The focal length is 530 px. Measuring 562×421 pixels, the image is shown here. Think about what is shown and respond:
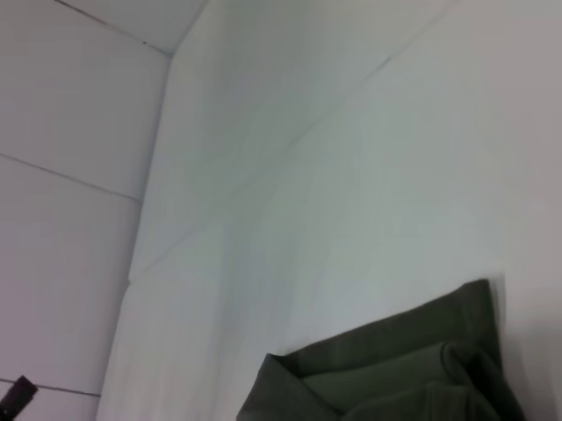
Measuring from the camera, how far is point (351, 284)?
0.409 m

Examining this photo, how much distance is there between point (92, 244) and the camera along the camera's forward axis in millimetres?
1009

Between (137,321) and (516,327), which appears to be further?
(137,321)

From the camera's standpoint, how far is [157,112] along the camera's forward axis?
118.3 cm

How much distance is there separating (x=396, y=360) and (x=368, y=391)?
0.030m

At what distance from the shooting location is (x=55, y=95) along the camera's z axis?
105.5 centimetres

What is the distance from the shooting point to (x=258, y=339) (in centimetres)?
50.6

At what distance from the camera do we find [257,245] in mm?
573

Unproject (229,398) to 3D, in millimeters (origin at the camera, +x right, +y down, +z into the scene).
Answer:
(-55, 180, 518)

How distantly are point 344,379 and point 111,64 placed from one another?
987 mm

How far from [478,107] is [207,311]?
15.71 inches

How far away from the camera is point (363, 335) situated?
1.215 ft

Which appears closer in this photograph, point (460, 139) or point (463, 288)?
point (463, 288)

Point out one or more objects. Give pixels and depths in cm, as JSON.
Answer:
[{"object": "shirt", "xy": [395, 368], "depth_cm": 32.8}]

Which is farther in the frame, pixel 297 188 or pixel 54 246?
pixel 54 246

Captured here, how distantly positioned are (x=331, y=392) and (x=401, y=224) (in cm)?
12.8

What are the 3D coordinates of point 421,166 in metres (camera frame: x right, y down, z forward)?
(0.098, -0.034, 0.384)

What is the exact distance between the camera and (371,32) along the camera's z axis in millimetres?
511
